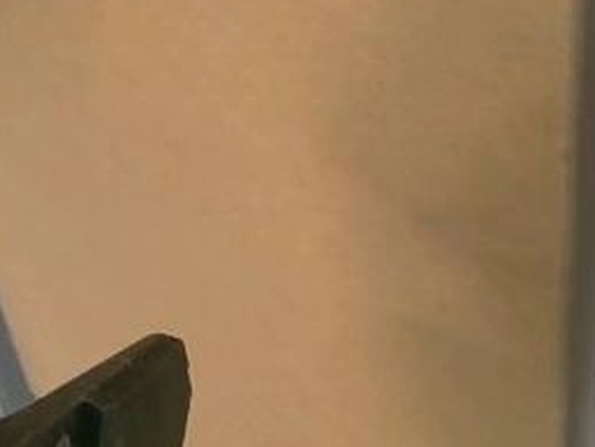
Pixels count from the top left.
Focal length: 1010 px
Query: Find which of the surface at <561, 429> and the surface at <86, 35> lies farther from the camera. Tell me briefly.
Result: The surface at <86, 35> is further.
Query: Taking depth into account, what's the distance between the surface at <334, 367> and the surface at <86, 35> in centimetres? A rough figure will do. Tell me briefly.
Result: Around 11 cm, point to point.
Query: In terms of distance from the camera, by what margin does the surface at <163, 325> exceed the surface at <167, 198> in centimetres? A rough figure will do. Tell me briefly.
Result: Looks like 4 cm.
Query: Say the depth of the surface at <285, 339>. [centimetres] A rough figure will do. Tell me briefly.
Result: 26 cm.
